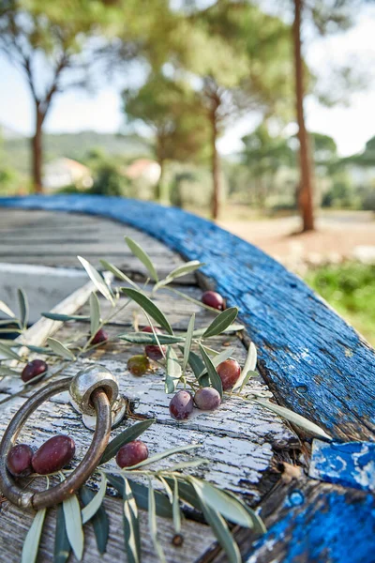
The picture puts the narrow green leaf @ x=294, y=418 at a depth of 269 mm.
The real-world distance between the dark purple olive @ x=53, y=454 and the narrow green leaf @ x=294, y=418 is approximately 121 mm.
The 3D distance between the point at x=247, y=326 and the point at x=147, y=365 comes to 59 mm.
